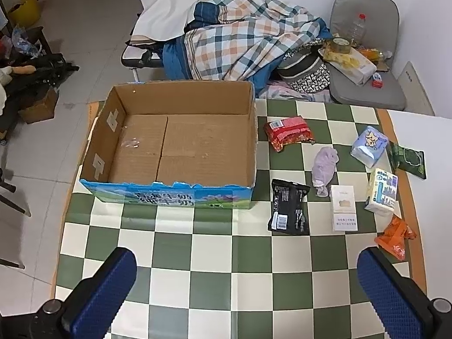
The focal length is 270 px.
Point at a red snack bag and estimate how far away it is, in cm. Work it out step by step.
Location: (289, 130)
Edges: (268, 138), (309, 127)
Size in the image = sqrt((309 - 268)**2 + (138 - 127)**2) = 42 px
Physical size ~ 10.0 cm
Depth = focal length * physical size / size in the image = 270 * 10.0 / 42 = 64.3 cm
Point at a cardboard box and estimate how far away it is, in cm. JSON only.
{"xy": [42, 110], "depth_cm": 142.4}
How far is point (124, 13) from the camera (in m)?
2.121
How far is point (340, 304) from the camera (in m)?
0.452
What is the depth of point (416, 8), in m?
0.931
